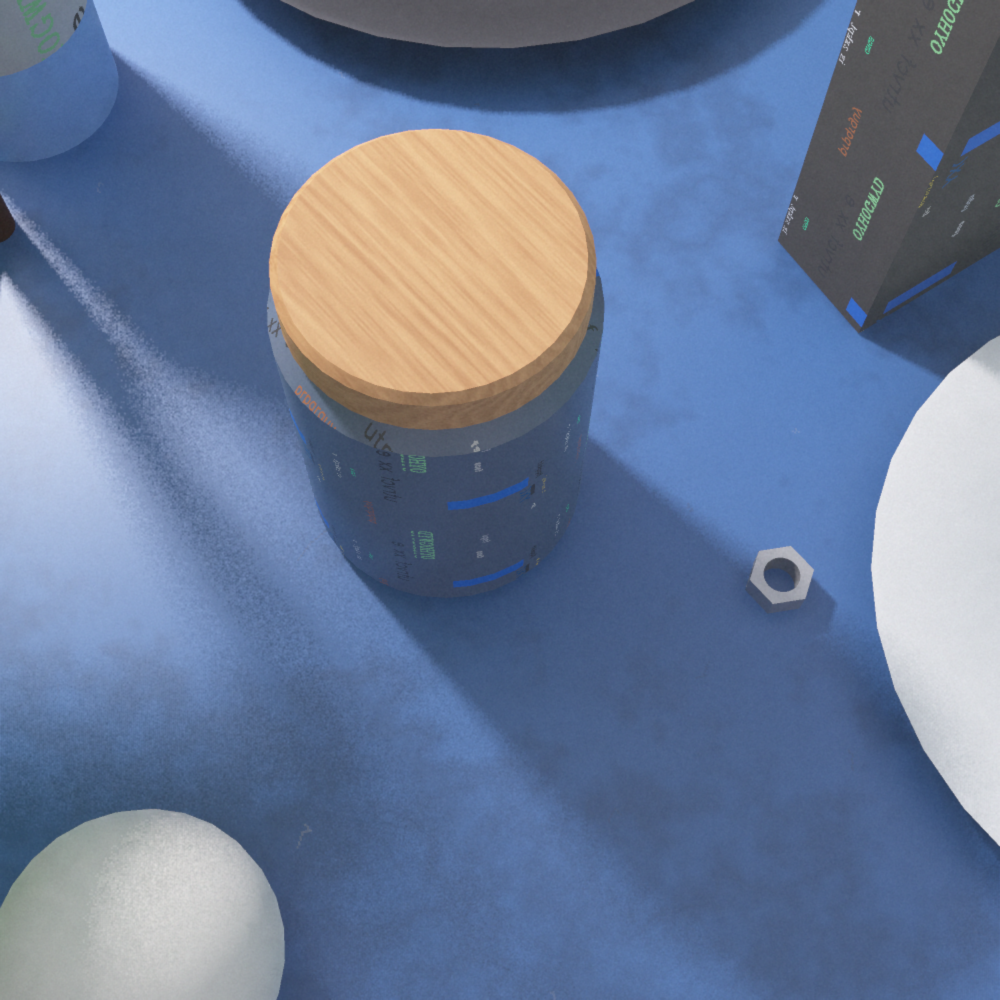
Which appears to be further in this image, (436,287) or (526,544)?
(526,544)

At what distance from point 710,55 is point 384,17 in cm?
11.2

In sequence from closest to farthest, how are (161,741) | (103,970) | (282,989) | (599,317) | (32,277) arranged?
(103,970) → (599,317) → (282,989) → (161,741) → (32,277)

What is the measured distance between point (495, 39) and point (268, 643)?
209mm

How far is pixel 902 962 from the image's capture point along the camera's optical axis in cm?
35.6

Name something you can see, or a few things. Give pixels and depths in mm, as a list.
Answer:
- nut [787, 564]: 394 mm

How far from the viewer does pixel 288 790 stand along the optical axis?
14.66 inches

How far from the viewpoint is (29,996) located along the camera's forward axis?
29.4cm

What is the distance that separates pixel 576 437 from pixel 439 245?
0.063 metres

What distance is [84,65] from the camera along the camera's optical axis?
1.436 ft

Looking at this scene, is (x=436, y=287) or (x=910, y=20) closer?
(x=436, y=287)

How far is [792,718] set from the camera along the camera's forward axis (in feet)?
1.250

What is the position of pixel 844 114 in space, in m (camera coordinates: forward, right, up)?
(0.377, 0.093, 0.105)

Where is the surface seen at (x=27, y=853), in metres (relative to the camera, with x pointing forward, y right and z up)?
(0.365, -0.124, -0.093)

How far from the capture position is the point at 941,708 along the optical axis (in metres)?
0.368

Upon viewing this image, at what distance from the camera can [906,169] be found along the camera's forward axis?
36.5cm

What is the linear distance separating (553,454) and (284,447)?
0.113 meters

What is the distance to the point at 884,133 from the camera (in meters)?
0.366
